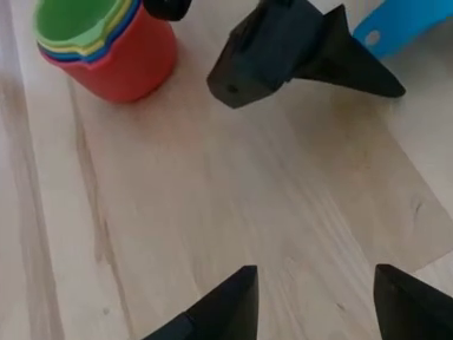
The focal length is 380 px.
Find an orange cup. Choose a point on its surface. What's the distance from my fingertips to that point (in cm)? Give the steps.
Where the fingertips would meet: pixel (314, 279), depth ≈ 10.9 cm
Orange cup: pixel (132, 70), depth ≈ 24.8 cm
Ahead = object depth - fingertip depth = 24.8 - 10.9 = 13.9 cm
Right of the fingertips ≈ -10.5 cm
Down from the fingertips ≈ -11.3 cm
Total distance = sqrt(ahead^2 + right^2 + down^2) = sqrt(13.9^2 + (-10.5)^2 + (-11.3)^2) = 20.8 cm
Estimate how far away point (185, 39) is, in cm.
29.1
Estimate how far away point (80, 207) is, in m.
0.264
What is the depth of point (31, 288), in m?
0.253
